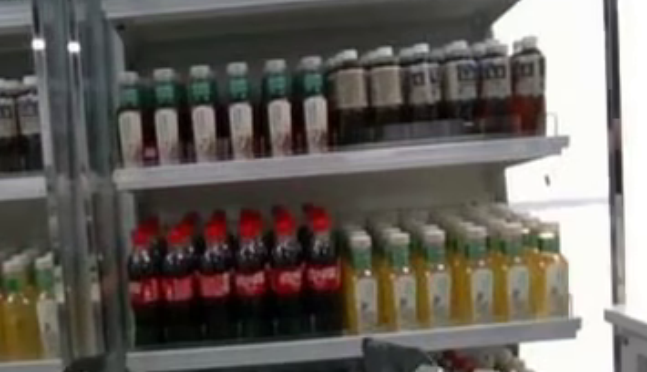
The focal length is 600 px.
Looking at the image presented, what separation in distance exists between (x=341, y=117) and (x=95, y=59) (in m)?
0.492

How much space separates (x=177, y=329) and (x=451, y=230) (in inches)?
22.98

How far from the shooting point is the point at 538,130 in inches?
49.34

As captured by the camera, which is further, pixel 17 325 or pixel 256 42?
pixel 256 42

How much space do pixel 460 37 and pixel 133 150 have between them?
858 millimetres

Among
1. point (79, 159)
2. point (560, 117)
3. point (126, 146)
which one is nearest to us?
point (79, 159)

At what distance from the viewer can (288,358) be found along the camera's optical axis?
1130 millimetres

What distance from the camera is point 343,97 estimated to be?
121.0 cm

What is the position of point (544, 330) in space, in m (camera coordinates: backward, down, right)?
(-1.182, 0.275, 0.409)

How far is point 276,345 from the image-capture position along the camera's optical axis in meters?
1.121

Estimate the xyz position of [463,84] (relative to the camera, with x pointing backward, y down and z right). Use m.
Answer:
(-1.233, -0.195, 0.266)

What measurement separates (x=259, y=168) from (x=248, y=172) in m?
0.022

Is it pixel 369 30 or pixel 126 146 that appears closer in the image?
pixel 126 146

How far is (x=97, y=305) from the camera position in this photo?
101.8cm

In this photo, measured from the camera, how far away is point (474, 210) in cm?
141.0

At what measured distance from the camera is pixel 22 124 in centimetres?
113.4

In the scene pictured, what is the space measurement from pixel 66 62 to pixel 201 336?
0.572m

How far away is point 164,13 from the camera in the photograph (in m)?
1.169

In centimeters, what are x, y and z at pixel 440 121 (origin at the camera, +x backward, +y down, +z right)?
(-123.9, -12.6, 22.3)

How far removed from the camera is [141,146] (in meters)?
1.153

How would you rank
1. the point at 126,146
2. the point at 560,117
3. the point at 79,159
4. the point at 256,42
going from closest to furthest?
the point at 79,159
the point at 126,146
the point at 256,42
the point at 560,117

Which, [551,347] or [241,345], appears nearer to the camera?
[241,345]

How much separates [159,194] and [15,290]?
1.397 ft
